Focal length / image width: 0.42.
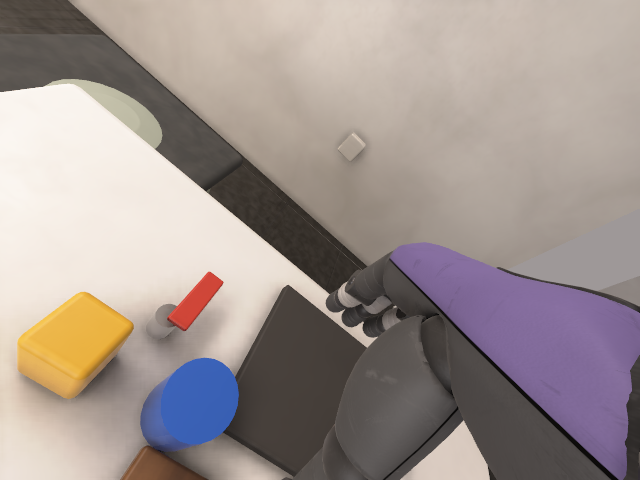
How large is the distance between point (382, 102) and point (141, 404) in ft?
4.76

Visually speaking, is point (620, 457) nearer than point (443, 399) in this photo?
Yes

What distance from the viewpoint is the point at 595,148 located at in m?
1.24

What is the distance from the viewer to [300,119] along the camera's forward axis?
150.9cm

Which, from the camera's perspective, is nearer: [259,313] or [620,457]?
[620,457]

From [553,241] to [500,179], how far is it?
0.47 meters

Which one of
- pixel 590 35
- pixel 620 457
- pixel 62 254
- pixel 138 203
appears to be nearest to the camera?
pixel 620 457

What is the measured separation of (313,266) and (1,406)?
4.690 feet

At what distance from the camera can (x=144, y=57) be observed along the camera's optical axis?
5.079ft

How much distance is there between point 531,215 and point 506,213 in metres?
0.11

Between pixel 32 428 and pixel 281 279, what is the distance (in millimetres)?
236

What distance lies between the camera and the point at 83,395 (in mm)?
194

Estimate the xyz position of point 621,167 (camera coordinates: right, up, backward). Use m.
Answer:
(1.322, 0.318, -1.249)

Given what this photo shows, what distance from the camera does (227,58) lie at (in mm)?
1436

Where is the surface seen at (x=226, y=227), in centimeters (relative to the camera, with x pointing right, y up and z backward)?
(-11.5, 1.5, -35.1)

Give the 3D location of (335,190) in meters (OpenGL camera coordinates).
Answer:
(0.092, 0.293, -1.687)

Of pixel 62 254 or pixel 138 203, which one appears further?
pixel 138 203

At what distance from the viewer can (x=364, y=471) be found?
0.08m

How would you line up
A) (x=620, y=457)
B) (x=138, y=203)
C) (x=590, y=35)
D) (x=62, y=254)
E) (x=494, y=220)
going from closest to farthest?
(x=620, y=457) < (x=62, y=254) < (x=138, y=203) < (x=590, y=35) < (x=494, y=220)

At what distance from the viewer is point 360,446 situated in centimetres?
7.9

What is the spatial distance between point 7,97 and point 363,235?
5.410 feet

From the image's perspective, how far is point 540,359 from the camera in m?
0.05

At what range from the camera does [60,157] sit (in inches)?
10.60
